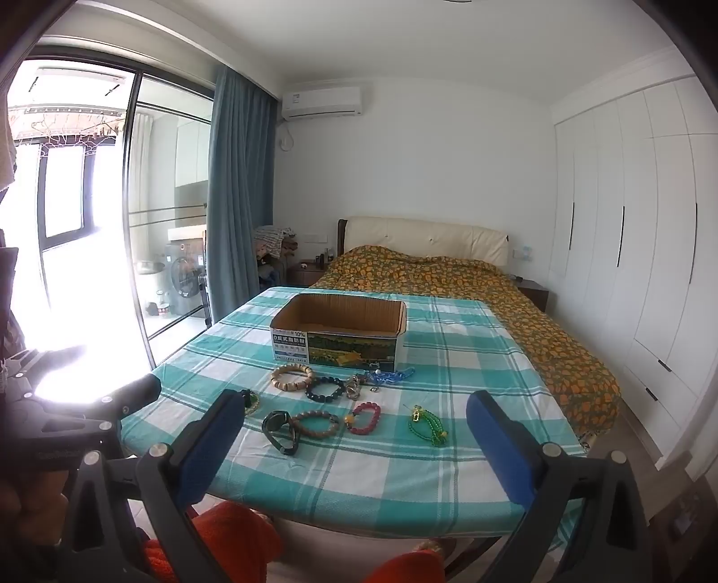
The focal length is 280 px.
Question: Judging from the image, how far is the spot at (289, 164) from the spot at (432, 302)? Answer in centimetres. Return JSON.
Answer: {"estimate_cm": 245.6}

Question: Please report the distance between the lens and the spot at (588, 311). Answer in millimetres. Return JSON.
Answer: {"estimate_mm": 1759}

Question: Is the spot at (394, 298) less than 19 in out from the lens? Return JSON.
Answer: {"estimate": false}

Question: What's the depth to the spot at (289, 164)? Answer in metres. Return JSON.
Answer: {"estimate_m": 2.626}

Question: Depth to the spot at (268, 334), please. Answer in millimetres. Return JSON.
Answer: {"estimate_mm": 714}

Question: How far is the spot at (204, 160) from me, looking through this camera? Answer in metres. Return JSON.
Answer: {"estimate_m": 2.234}

